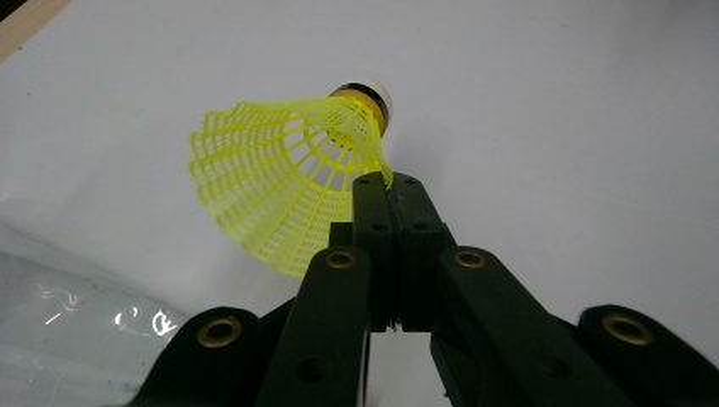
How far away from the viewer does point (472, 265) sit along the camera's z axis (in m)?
0.07

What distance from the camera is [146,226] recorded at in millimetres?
188

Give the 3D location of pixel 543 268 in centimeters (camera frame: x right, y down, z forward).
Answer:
(7.9, 2.8, 15.8)

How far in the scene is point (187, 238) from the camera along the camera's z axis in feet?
0.60

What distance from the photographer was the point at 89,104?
0.24 metres

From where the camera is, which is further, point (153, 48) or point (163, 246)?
point (153, 48)

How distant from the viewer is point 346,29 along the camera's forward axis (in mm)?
248

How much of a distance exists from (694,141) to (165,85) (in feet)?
0.99

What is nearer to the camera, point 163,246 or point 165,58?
point 163,246

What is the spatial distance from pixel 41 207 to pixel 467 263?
23.3 centimetres

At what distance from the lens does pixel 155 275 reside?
17.4cm

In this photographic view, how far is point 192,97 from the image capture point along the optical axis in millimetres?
230

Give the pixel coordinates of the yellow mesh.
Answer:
[280,178]

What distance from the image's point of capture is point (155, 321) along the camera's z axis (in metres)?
0.16

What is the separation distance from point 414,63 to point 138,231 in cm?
18.2

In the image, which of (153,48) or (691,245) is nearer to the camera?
(691,245)

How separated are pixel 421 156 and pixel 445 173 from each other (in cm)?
1.6

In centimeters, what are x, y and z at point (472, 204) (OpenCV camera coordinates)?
(5.4, 0.0, 17.6)
